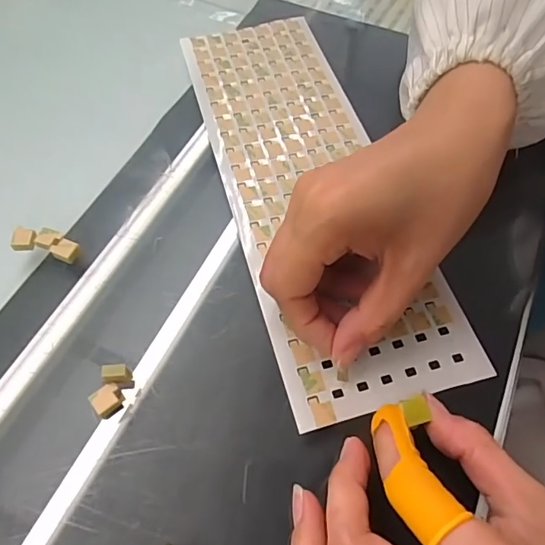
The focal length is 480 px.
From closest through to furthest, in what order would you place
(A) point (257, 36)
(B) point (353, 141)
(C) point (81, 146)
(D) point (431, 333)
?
1. (D) point (431, 333)
2. (B) point (353, 141)
3. (A) point (257, 36)
4. (C) point (81, 146)

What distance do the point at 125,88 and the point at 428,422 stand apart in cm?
115.9

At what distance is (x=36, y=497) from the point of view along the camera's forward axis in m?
0.91

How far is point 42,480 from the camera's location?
926 mm

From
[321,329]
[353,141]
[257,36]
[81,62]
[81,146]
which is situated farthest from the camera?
[81,146]

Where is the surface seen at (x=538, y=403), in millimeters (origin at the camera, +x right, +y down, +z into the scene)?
(196, 97, 356)

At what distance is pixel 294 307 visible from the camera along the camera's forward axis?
205 millimetres

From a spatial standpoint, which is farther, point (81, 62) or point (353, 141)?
point (81, 62)

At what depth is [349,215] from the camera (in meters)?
0.18

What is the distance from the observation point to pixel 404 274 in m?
0.20

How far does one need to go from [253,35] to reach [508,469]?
0.32 metres

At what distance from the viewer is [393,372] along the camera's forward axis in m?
0.23

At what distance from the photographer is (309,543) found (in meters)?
0.17

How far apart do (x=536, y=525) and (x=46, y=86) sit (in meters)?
1.22

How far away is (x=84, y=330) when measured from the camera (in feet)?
3.41

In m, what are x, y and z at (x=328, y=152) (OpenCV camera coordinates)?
(0.034, -0.073, 0.295)

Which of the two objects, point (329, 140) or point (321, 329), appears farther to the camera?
point (329, 140)

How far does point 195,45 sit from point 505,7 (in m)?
0.21

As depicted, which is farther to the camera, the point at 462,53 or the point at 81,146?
the point at 81,146

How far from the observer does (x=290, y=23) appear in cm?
35.9

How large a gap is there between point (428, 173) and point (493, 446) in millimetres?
110

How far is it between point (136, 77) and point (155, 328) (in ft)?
1.93

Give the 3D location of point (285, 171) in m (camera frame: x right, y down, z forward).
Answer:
(0.008, -0.060, 0.289)
